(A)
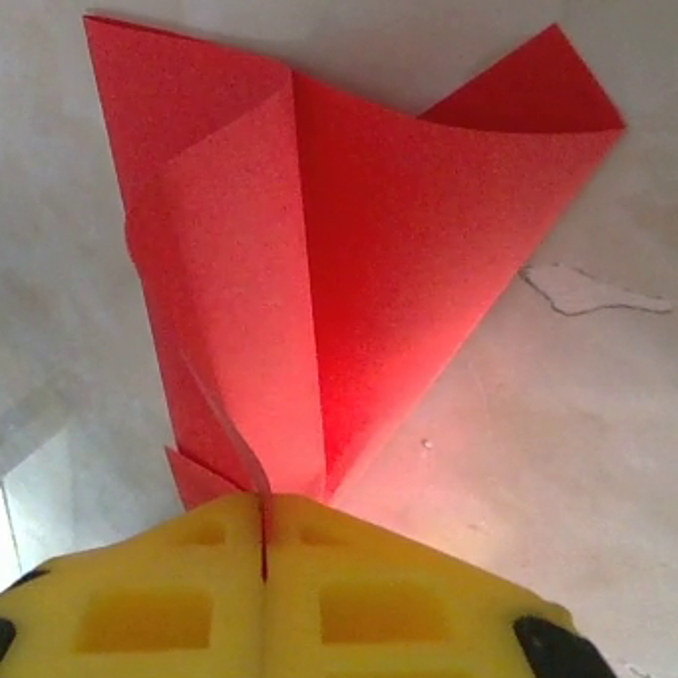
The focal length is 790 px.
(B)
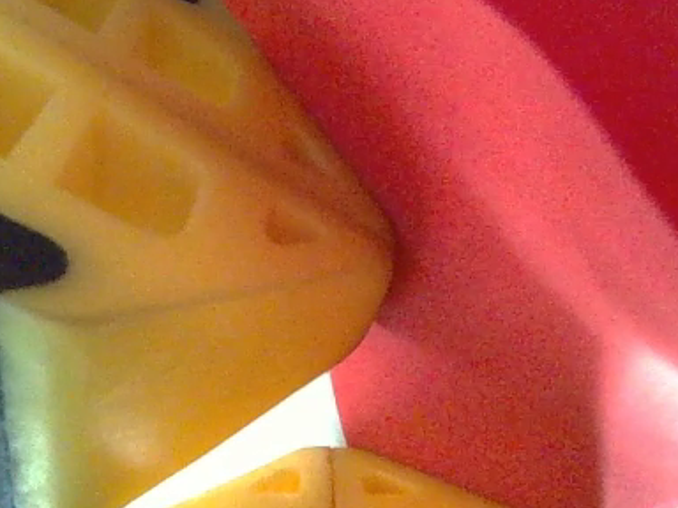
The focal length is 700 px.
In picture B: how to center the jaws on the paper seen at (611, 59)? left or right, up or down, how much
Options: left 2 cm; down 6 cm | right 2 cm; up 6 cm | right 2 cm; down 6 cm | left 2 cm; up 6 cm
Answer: right 2 cm; up 6 cm
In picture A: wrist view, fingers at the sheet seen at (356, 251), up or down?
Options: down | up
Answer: up
